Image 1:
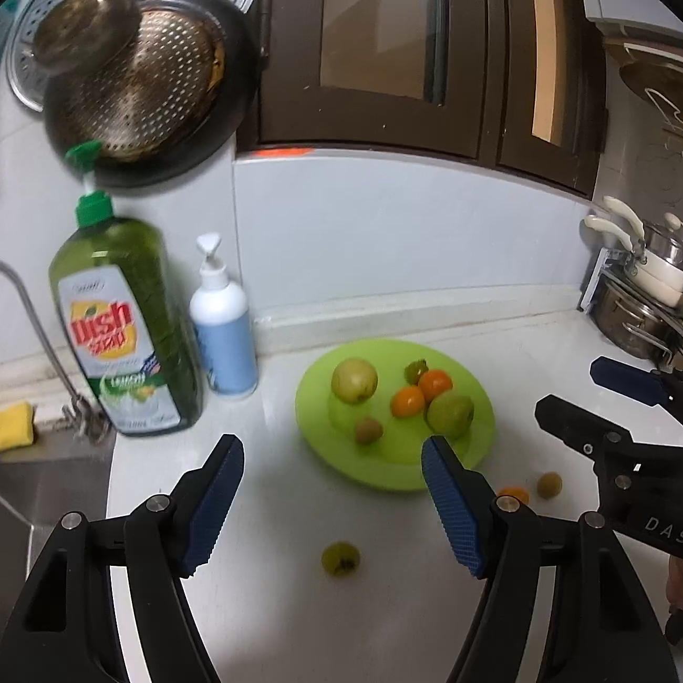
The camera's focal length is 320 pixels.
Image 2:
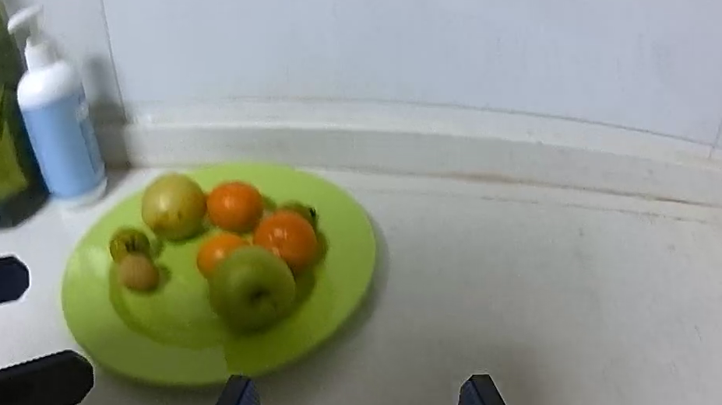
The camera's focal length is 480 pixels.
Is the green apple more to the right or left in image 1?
right
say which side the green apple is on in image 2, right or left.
left
